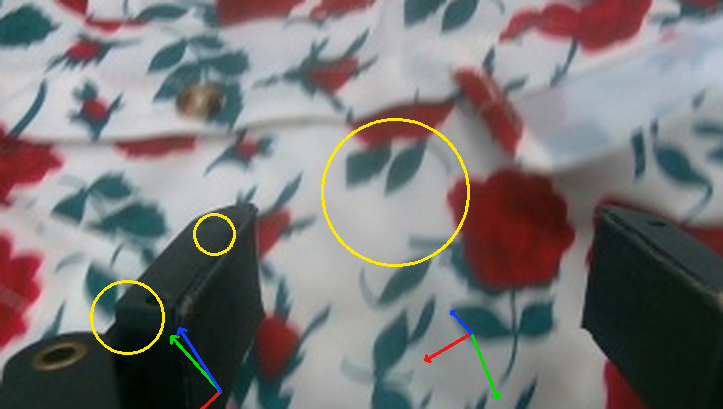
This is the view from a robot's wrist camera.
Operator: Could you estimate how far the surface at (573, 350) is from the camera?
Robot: 12.5 cm.
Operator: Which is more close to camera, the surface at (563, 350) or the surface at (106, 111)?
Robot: The surface at (563, 350).
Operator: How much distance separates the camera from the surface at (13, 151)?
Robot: 16.2 cm.
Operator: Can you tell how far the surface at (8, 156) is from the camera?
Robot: 16.2 cm.
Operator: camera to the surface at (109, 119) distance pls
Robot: 16.5 cm.
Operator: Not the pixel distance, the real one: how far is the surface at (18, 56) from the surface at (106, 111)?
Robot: 4.2 cm.
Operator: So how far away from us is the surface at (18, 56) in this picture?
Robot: 17.9 cm.
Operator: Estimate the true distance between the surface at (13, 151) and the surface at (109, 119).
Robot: 2.9 cm.
